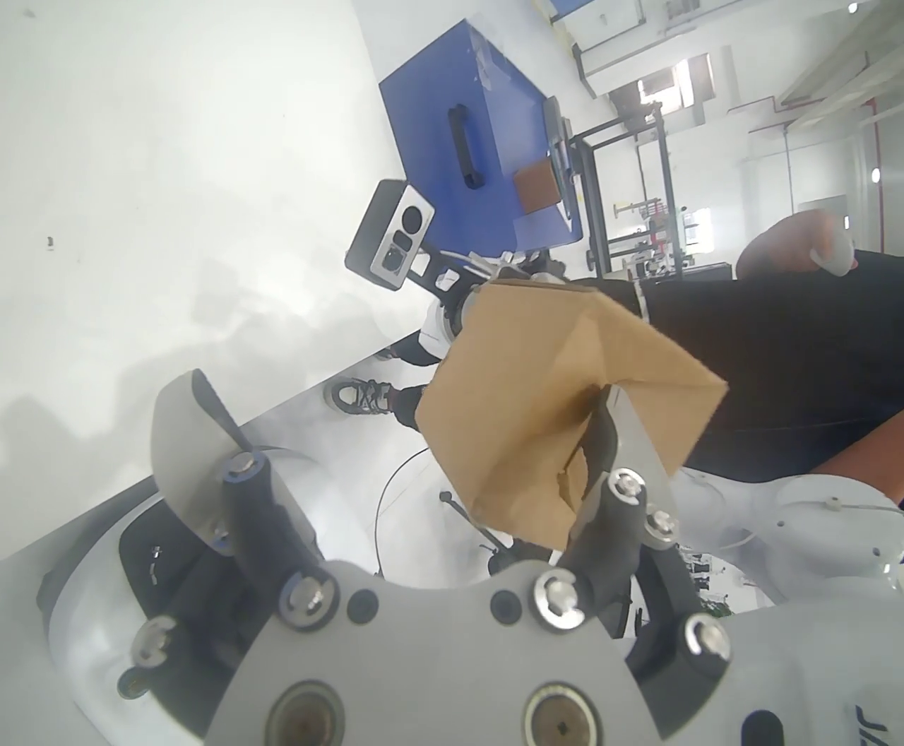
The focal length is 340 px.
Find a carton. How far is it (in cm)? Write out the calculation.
Position in the image: (536, 397)
Opposite edges: (489, 525), (623, 307)
Size in the image = sqrt((623 - 489)^2 + (525 - 307)^2) = 256 px
Real size ≈ 8.2 cm
Distance from the camera = focal length * real size / size in the image = 340 * 8.2 / 256 = 10.9 cm
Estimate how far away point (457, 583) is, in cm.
175.0
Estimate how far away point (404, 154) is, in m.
0.651
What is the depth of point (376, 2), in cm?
160.1
